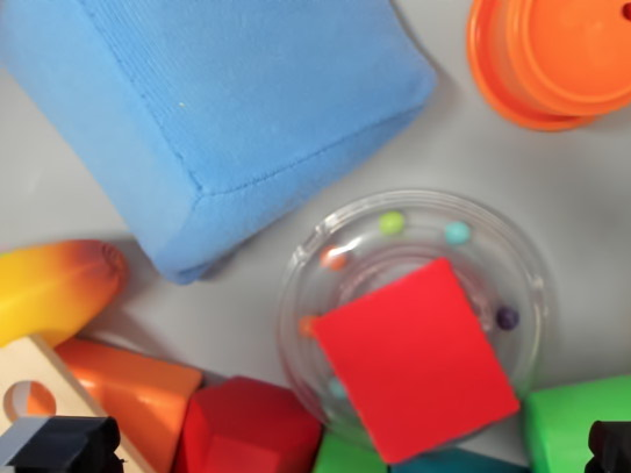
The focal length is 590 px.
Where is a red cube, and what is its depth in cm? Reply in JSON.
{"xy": [409, 351], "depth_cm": 15.5}
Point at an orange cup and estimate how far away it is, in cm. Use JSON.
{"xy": [556, 64], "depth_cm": 14.1}
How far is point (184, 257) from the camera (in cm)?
15.4
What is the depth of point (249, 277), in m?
0.19
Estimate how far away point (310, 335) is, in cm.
18.4
